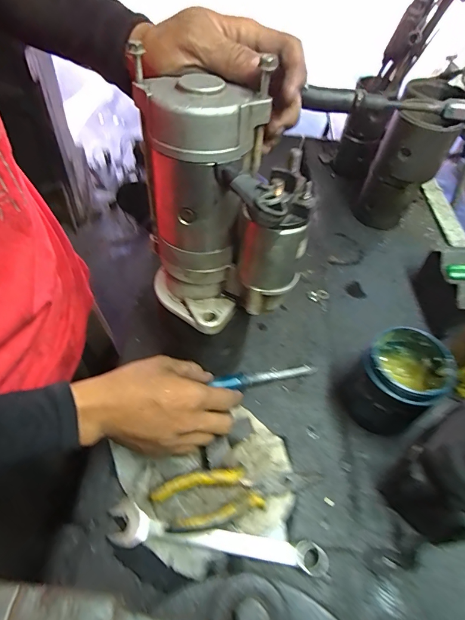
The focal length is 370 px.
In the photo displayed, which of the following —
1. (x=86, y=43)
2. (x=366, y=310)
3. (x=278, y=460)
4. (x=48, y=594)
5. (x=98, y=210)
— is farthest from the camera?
(x=98, y=210)

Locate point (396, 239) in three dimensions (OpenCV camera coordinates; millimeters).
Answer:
(307, -133, 691)

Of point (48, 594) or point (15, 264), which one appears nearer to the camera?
point (48, 594)

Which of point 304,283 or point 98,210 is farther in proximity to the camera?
point 98,210

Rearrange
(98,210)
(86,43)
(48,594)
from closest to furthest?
(48,594)
(86,43)
(98,210)

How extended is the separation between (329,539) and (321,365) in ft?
0.68

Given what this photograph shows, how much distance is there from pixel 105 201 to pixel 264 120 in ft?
6.73

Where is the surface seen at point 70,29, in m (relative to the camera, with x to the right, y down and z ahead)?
(-0.138, -0.239, 0.313)

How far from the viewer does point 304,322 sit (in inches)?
21.74

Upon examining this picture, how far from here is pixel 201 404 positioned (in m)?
0.34

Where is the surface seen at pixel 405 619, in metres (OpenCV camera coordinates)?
(0.157, 0.280, 0.333)

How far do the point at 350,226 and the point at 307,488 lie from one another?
483mm

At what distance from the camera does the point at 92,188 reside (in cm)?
208.2

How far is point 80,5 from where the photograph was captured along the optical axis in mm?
311

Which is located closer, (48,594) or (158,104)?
(48,594)

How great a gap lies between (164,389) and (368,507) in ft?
0.83

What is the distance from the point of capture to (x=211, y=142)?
10.14 inches

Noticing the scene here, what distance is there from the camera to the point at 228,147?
0.27m

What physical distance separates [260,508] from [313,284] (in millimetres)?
345

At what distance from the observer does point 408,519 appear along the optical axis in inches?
15.06

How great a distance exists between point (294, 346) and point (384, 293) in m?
0.19

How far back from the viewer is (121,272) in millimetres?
1809

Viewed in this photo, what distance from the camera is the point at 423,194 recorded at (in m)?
0.76
